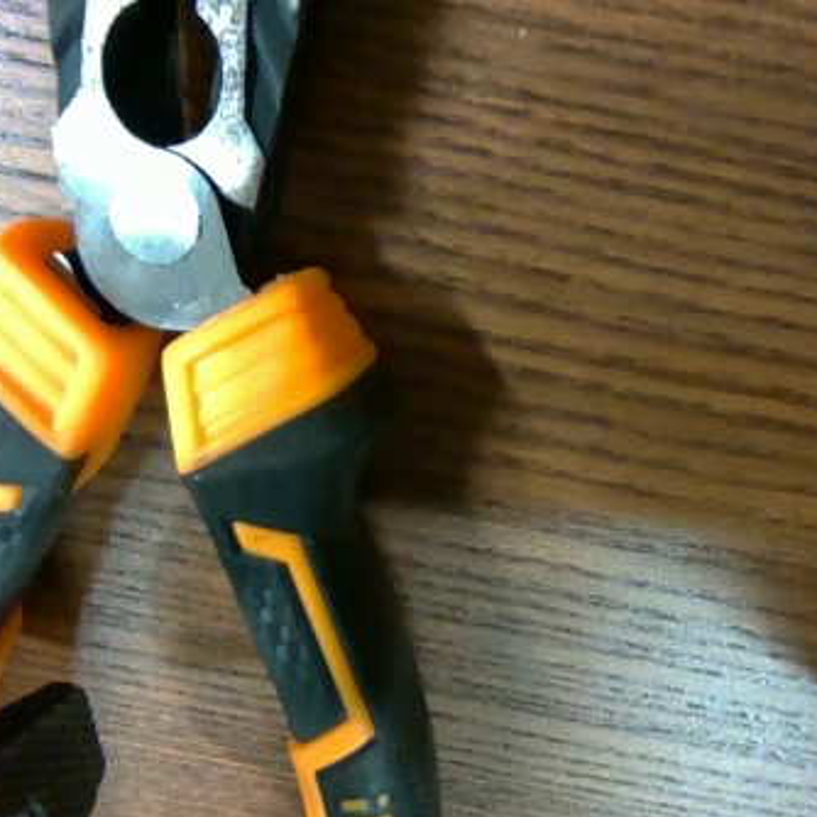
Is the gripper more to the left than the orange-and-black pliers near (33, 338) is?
no
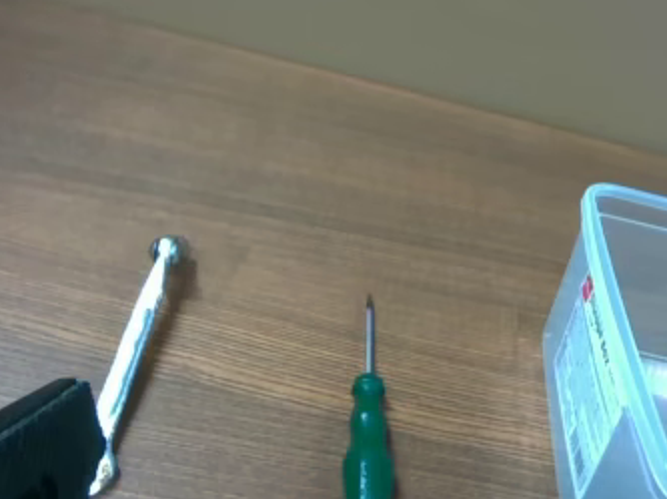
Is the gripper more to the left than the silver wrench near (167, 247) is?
no
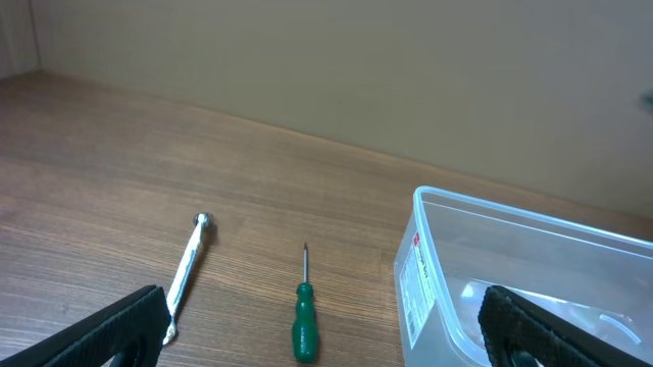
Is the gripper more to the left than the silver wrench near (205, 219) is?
no
